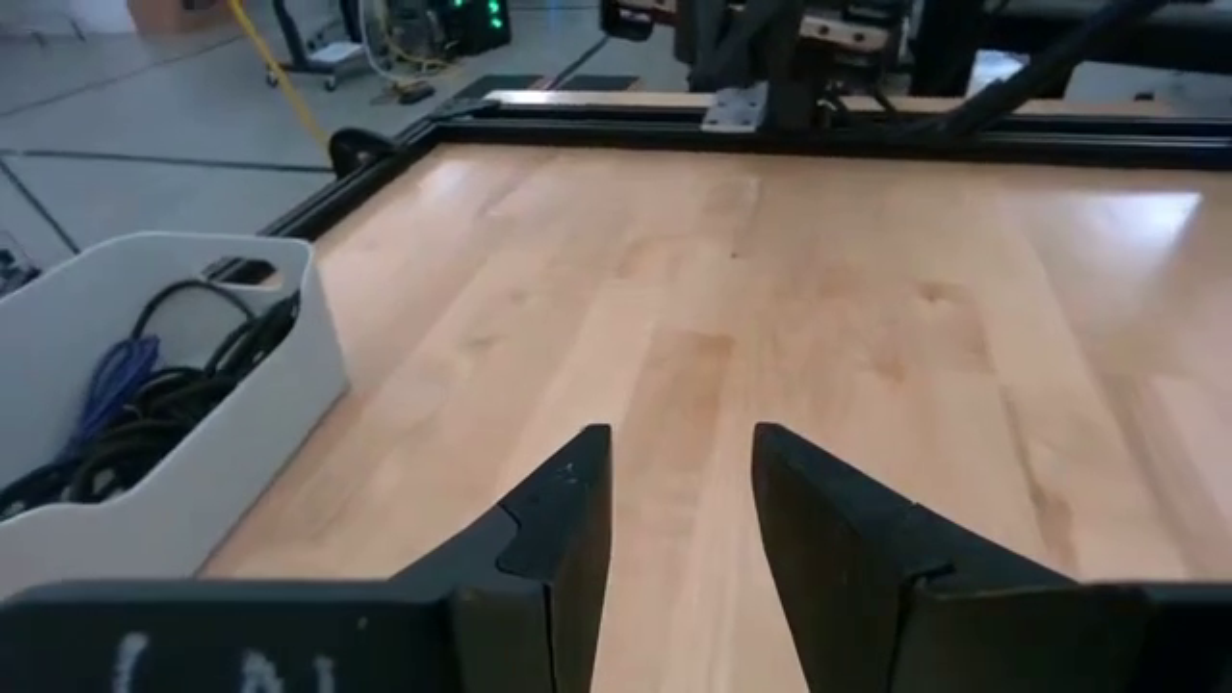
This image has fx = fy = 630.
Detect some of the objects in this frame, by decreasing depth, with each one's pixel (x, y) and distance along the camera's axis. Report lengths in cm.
black cable: [1028, 77]; 50.1 cm
blue cable: [120, 374]; 33.2 cm
white plastic bin: [54, 332]; 31.5 cm

